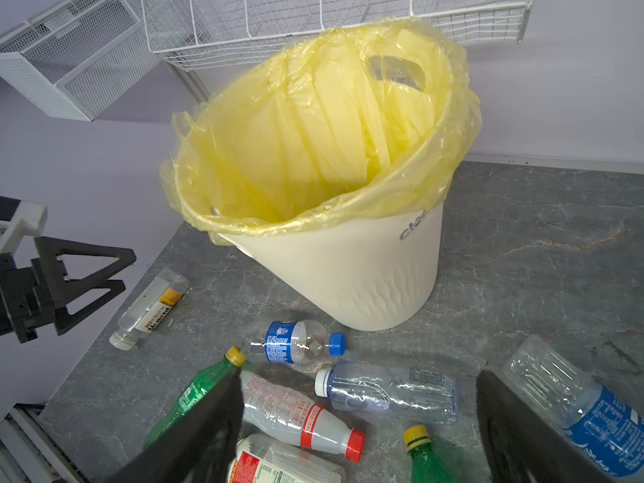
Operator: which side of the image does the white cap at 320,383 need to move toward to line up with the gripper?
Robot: Right
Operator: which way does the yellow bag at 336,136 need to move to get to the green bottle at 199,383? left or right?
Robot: Left
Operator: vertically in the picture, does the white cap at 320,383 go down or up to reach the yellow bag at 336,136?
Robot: Up
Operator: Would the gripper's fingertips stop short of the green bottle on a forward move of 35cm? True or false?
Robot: False
